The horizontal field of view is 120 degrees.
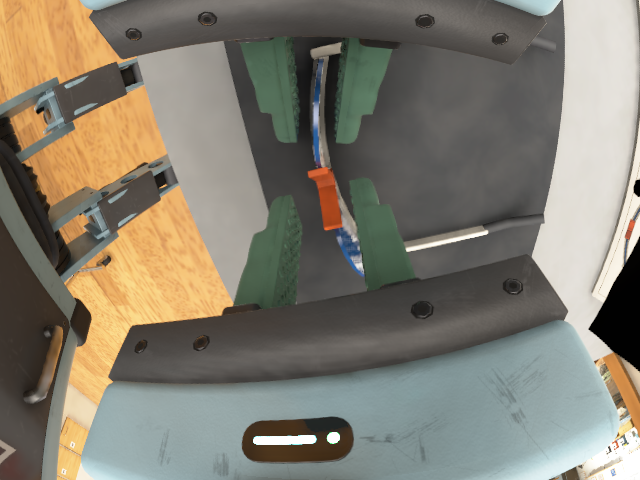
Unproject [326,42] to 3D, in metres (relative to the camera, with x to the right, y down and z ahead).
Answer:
(0.004, -0.109, 0.144)

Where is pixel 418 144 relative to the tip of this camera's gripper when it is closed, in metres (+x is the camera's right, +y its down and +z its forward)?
(0.059, -0.042, 0.027)

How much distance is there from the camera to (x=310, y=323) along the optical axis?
63 mm

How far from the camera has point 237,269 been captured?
24.4cm

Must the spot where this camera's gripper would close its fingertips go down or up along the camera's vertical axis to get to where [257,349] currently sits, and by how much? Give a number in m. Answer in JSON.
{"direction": "down", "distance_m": 0.041}

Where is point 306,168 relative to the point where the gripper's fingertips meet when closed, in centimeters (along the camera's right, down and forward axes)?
(-1.1, -2.7, 3.8)

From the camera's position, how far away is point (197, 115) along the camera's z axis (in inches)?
6.69

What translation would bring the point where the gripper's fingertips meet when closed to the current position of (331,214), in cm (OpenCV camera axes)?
(0.4, 0.4, 1.4)

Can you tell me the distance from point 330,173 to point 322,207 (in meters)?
0.02

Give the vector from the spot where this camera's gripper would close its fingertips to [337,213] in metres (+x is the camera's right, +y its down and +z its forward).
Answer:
(0.007, 0.004, 0.013)

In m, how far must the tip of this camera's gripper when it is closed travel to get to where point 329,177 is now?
0.02

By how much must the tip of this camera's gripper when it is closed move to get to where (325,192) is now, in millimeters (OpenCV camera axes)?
(1, -9, 20)

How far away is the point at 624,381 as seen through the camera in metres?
0.35

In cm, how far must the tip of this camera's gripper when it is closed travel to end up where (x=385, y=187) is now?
6.3

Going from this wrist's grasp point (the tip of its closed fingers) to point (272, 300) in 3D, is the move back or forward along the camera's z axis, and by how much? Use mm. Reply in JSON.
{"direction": "back", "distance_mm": 60}

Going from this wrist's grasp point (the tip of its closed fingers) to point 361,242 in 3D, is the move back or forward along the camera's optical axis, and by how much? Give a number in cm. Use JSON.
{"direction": "back", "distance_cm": 4.9}

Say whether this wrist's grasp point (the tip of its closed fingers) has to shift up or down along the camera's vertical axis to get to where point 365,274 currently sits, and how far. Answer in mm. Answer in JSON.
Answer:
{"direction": "down", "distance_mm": 29}

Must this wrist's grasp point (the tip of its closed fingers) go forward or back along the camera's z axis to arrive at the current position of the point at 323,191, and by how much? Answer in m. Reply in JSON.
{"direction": "forward", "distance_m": 0.021}
